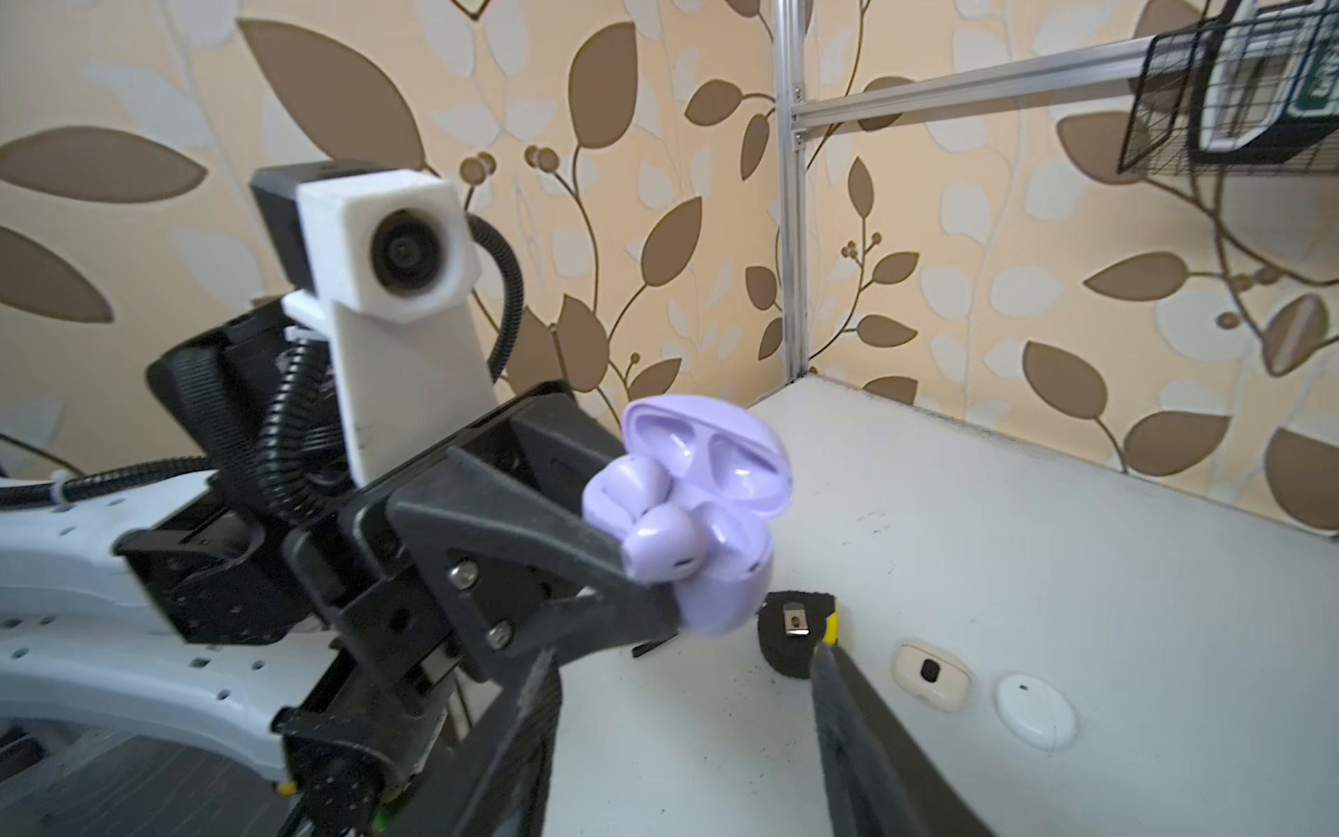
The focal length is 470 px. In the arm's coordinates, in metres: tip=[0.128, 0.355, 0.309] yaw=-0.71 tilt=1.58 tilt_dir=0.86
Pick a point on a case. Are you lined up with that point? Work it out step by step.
Case: pixel (724, 586)
Spot straight below the gripper: below the picture
Offset right in the picture ~ 0.010 m
Offset up in the picture ~ 0.016 m
Picture right, in the arm's axes = (cos(yaw), sin(yaw)) = (cos(-0.71), sin(-0.71)) = (0.758, -0.652)
Picture up, in the arm's axes = (-sin(yaw), cos(yaw)) = (0.652, 0.758)
Move = offset right * picture right + offset up * picture up = 0.010 * (0.758, -0.652) + 0.016 * (0.652, 0.758) = (0.018, 0.006) m
Target = tip + move = (0.128, 0.355) + (0.018, 0.006) = (0.146, 0.361) m
Distance to move = sqrt(0.018**2 + 0.006**2) = 0.019 m
Lined up (within 0.02 m)? 0.019 < 0.02, so yes
